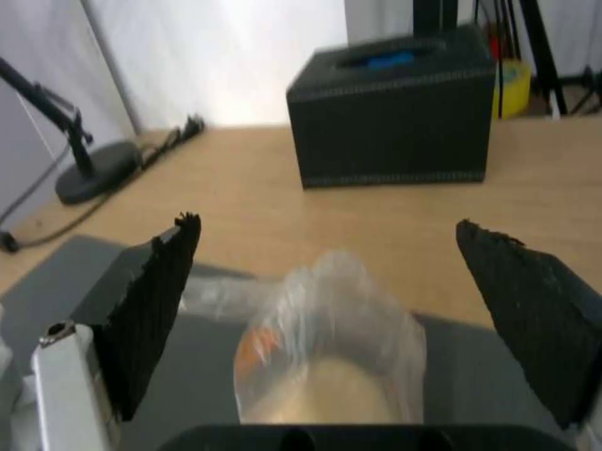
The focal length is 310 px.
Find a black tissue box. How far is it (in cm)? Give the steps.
Position in the image: (394, 110)
Edge pixels: (288, 109), (492, 102)
Span in the image = sqrt((492 - 288)^2 + (109 - 102)^2) = 204 px
Real span ≈ 19.3 cm
Depth = focal length * real span / span in the image = 310 * 19.3 / 204 = 29.3 cm
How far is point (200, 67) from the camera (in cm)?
56.5
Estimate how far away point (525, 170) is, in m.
0.305
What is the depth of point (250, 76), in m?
0.527
